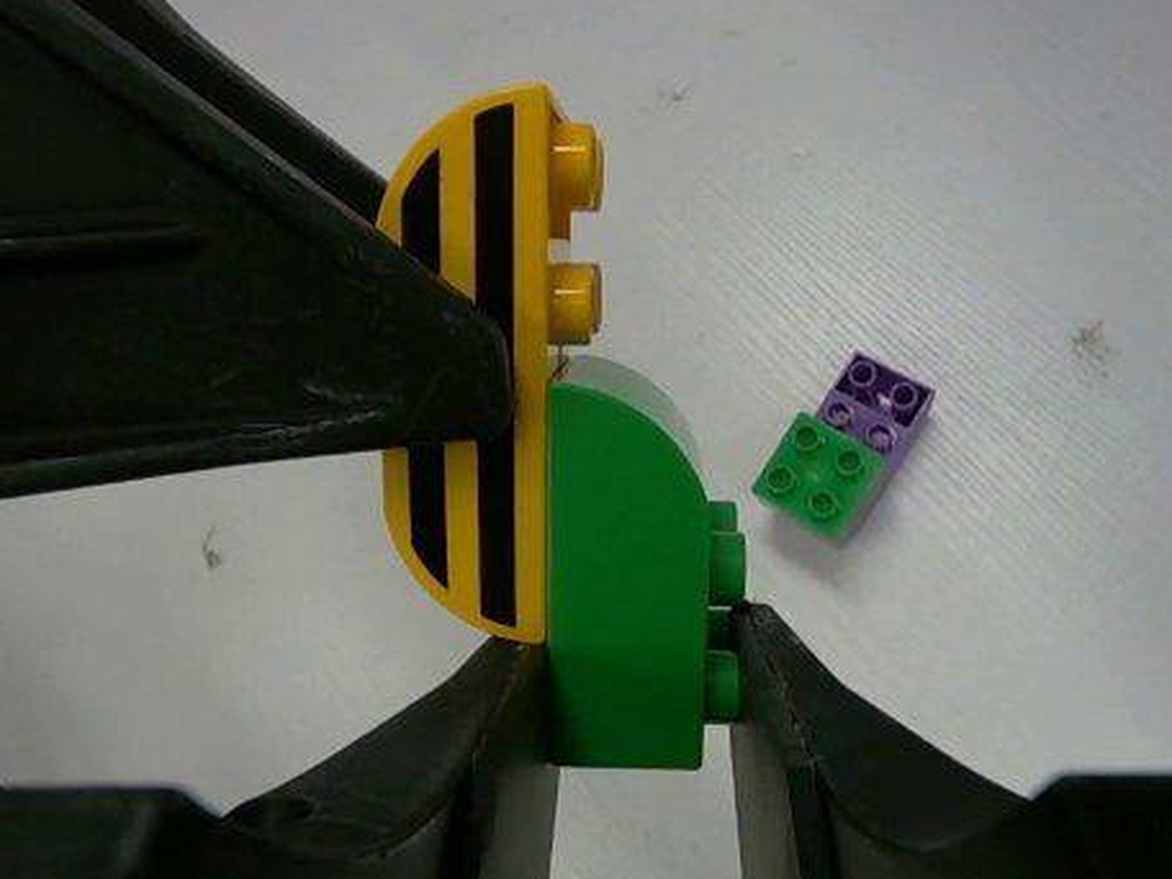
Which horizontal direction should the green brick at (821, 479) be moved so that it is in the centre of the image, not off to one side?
Left
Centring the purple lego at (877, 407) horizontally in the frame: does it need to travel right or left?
Left
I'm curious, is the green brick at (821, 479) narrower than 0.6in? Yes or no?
No
